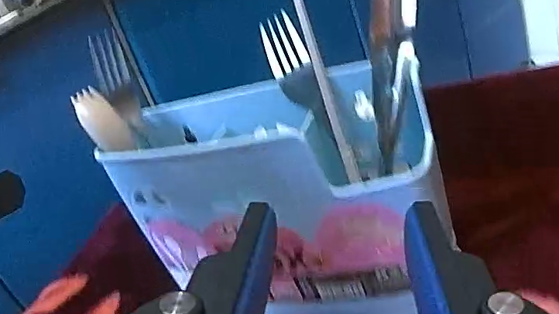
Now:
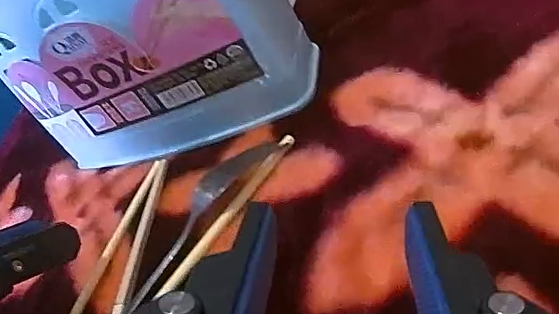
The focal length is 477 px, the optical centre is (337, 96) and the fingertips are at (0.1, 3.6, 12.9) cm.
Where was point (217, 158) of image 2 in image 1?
out of view
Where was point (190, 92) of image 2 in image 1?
[350, 289]
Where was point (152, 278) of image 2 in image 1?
out of view
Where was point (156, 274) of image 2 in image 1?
out of view
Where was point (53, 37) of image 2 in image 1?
[228, 220]
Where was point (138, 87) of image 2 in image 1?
[301, 277]
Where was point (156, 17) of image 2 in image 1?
[346, 229]
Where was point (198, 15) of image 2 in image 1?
[387, 235]
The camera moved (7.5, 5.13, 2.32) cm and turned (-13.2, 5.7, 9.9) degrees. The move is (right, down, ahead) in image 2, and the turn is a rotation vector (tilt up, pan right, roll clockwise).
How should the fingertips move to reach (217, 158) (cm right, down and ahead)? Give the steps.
In image 1: out of view, so can't triangulate
Depth: about 24.9 cm
Right of the camera: about -6.5 cm
Down from the camera: about 3.3 cm
Offset = (right, down, depth) - fingertips = (-6.5, 3.3, 24.9) - (0.1, 3.6, 12.9) = (-6.6, -0.3, 12.0) cm
Between the fingers? no
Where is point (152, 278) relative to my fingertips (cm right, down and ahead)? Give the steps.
In image 1: out of view, so can't triangulate
Depth: about 18.8 cm
Right of the camera: about -8.1 cm
Down from the camera: about 8.0 cm
Offset = (right, down, depth) - fingertips = (-8.1, 8.0, 18.8) - (0.1, 3.6, 12.9) = (-8.2, 4.4, 5.9) cm
Between the fingers? no
